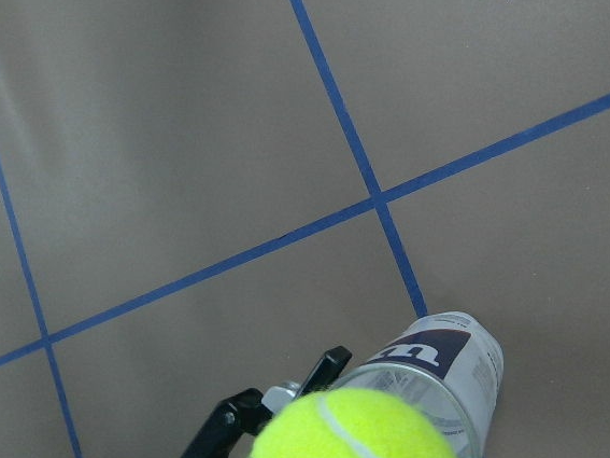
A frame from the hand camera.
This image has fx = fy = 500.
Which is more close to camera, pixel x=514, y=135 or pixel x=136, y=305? pixel x=514, y=135
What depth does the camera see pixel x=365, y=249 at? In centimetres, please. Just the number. 42.2
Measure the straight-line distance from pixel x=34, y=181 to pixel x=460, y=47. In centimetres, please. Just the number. 46.2
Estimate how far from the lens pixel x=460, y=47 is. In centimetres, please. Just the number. 39.8
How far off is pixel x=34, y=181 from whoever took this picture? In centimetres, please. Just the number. 55.6
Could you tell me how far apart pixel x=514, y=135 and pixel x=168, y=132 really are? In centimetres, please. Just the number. 31.8
